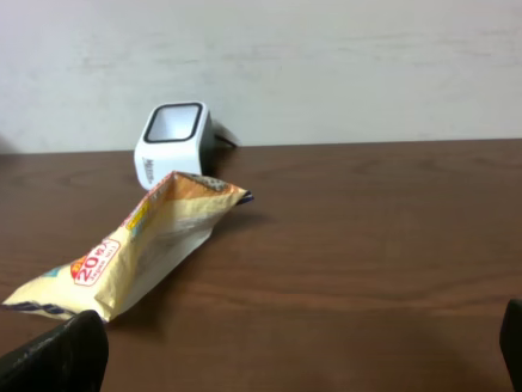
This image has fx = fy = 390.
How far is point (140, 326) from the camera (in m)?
0.323
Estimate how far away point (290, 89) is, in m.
0.582
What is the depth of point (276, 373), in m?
0.274
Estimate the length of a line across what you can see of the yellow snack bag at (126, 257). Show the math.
Real size ≈ 17.7 cm
Edges: (50, 316), (226, 183)
Apparent size = √((226 - 50)² + (316 - 183)²) = 221 px
